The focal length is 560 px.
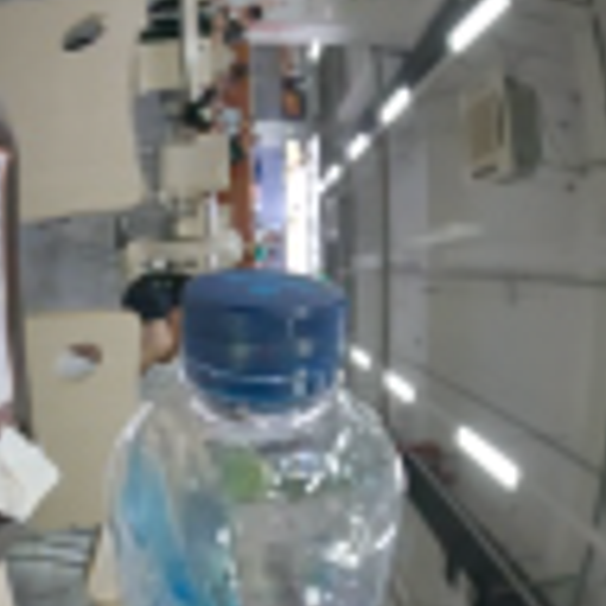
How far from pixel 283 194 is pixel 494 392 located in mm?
4376

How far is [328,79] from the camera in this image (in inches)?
308.37

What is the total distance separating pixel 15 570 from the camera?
2.082 meters

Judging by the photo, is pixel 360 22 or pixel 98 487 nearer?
pixel 98 487

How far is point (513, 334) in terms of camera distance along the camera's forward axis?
473.7cm

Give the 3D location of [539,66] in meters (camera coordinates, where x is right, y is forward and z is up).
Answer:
(1.925, 3.950, 2.015)

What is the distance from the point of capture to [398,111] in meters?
6.238

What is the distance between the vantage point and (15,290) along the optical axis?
21.43 inches

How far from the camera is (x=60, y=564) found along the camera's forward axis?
263.7 centimetres

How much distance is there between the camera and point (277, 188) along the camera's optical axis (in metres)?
8.042

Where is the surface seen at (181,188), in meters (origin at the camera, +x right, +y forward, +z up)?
(-0.858, 3.964, 0.863)

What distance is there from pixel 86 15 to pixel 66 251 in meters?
2.884

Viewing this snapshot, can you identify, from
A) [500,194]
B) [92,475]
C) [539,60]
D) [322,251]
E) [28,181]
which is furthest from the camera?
[322,251]

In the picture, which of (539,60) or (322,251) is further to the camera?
(322,251)

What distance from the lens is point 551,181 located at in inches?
158.33

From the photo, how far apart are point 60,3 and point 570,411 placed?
13.787 ft

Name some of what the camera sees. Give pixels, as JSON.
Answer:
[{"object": "water bottle", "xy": [258, 570]}]

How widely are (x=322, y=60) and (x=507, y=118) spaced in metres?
4.550
